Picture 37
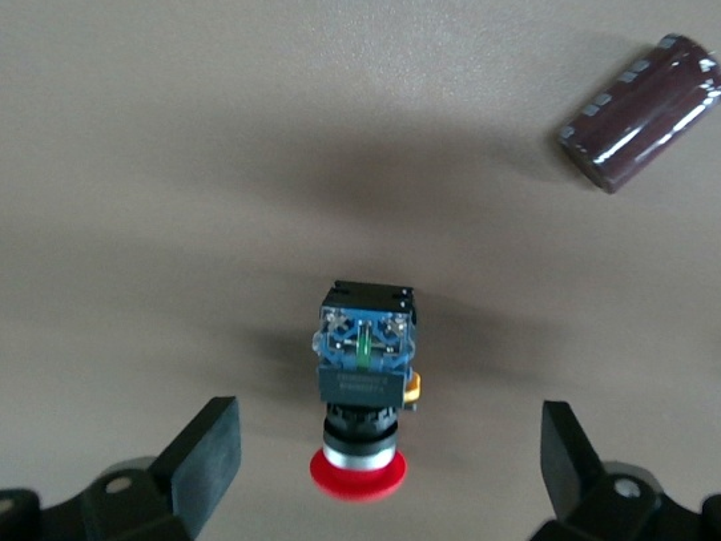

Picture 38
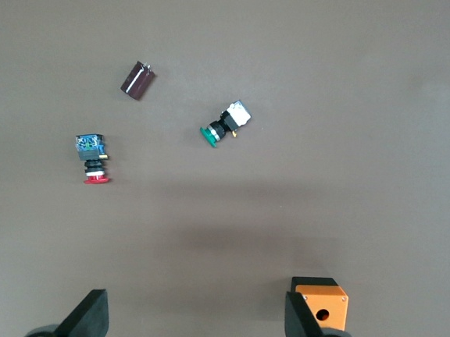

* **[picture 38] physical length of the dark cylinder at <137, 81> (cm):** 5.5
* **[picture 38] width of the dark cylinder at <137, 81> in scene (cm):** 3.2
